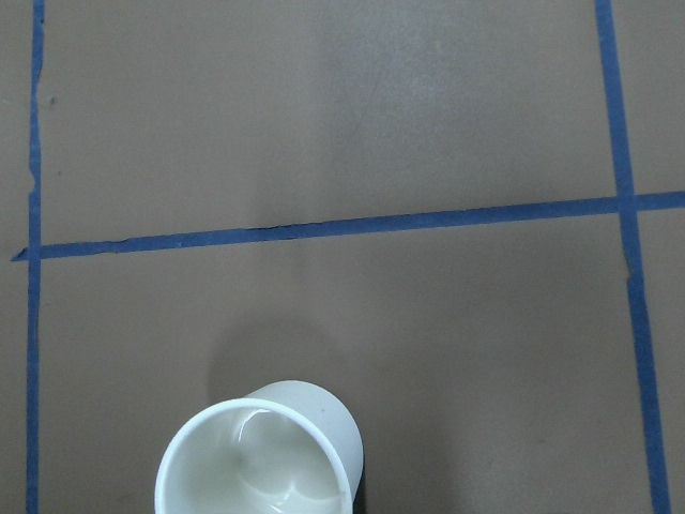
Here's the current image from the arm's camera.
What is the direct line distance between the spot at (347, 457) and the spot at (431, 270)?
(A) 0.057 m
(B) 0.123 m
B
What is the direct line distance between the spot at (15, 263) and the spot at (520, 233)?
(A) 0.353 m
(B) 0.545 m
A
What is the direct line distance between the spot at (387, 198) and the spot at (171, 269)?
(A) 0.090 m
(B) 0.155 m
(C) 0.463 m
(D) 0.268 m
B
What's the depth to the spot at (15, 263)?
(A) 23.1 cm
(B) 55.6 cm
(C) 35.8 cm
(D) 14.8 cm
C
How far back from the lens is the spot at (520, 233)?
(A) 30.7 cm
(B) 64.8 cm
A
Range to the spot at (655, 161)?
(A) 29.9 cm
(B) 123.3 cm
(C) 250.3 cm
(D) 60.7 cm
A
